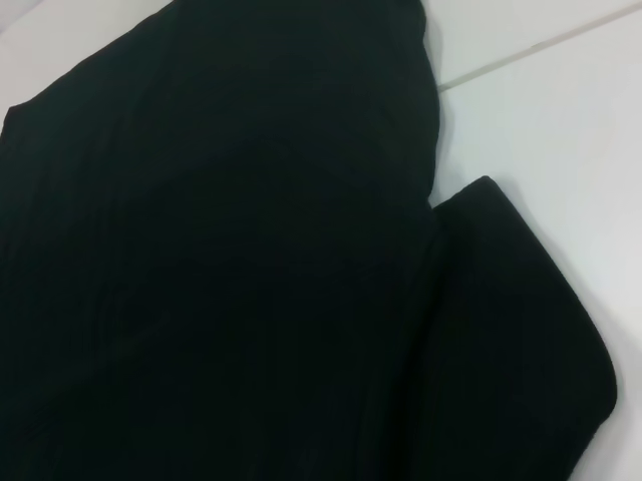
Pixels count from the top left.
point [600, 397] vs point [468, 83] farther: point [468, 83]
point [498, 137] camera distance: 29.2 cm
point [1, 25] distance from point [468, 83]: 97.8 cm
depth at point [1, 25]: 102.6 cm
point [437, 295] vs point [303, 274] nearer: point [437, 295]
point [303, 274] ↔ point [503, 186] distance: 10.5 cm
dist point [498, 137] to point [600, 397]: 13.4 cm
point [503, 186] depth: 27.5 cm
